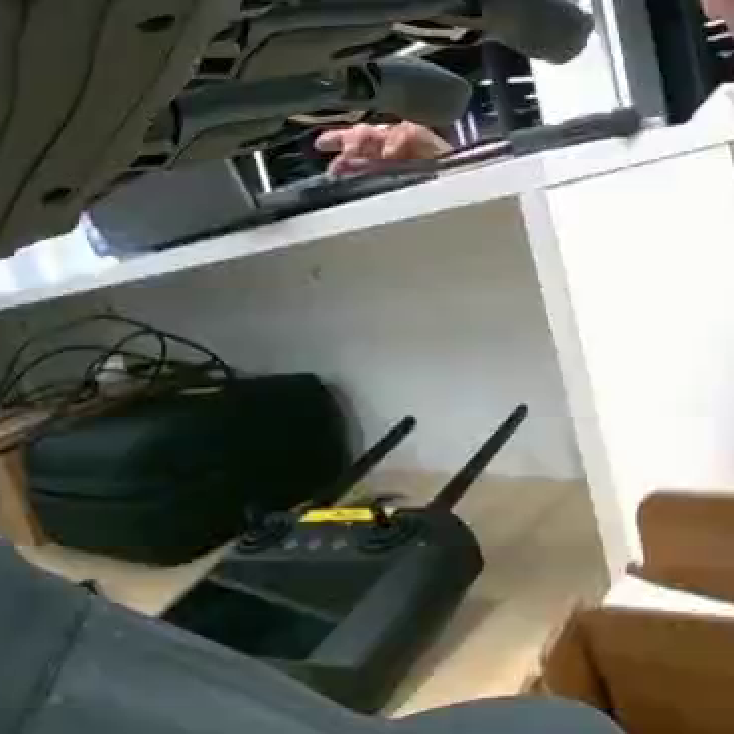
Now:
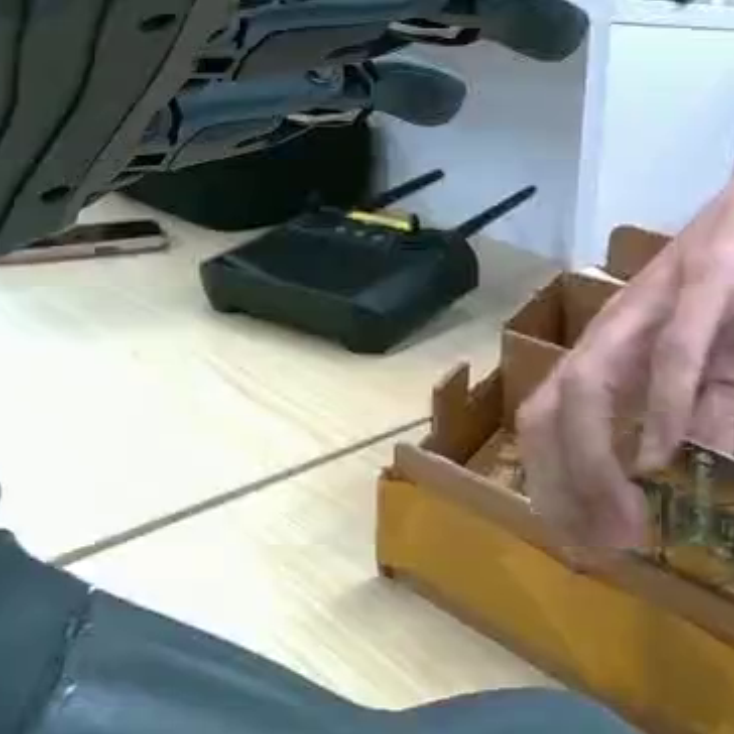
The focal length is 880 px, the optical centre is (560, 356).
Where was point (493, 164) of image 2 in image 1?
[464, 379]
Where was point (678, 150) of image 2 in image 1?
[687, 319]
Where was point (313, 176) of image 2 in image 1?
[273, 461]
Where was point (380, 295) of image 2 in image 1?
[356, 630]
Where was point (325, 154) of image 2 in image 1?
[281, 431]
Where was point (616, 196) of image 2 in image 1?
[625, 408]
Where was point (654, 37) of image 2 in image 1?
[608, 184]
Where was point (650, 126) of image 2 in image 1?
[641, 304]
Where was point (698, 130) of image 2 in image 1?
[704, 286]
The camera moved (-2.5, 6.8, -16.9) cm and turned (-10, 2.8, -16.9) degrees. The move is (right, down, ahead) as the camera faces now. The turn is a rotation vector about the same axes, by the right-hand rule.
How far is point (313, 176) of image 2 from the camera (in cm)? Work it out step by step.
Match in image 1: (273, 461)
Lens distortion: small
Without the rotation = (273, 461) rotated by (10, -2.8, 16.9) degrees = (228, 213)
Disparity in x = 228 − 313 = -85 px
Pixels from centre = 228 − 560 = -332 px
Depth = (focal length × move right − pixels from centre × move ahead) ÷ disparity = (880 × (-2.5) − (-332) × (-16.9)) ÷ (-85) = (-2200 − 5610.8) ÷ (-85) = -7810.8 ÷ (-85) = 91.9 cm
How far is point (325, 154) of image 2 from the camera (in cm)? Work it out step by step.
Match in image 1: (281, 431)
Lens distortion: small
Without the rotation = (281, 431) rotated by (10, -2.8, 16.9) degrees = (244, 186)
Disparity in x = 244 − 325 = -81 px
Pixels from centre = 244 − 560 = -316 px
Depth = (focal length × move right − pixels from centre × move ahead) ÷ disparity = (880 × (-2.5) − (-316) × (-16.9)) ÷ (-81) = (-2200 − 5340.4) ÷ (-81) = -7540.4 ÷ (-81) = 93.1 cm
